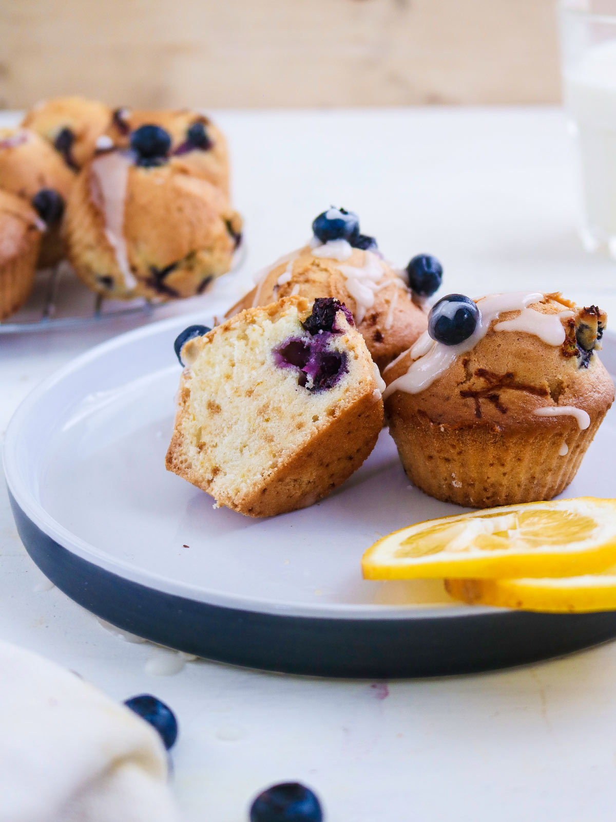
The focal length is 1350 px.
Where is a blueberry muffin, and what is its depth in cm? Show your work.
Pixel: (274, 407)
Edges: (202, 487), (351, 316)
Apparent size = √((351 - 202)² + (487 - 316)²) = 227 px
True size ≈ 6.9 cm
Distance = focal length × true size / apparent size = 1350 × 6.9 / 227 = 41.0 cm
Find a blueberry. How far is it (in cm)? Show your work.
Pixel: (155, 716)
Edges: (135, 696), (176, 738)
Apparent size = √((176 - 135)² + (738 - 696)²) = 59 px
True size ≈ 1.4 cm
Distance = focal length × true size / apparent size = 1350 × 1.4 / 59 = 32.0 cm
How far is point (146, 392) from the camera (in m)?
0.493
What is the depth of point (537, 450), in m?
0.405
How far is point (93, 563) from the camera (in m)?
0.360
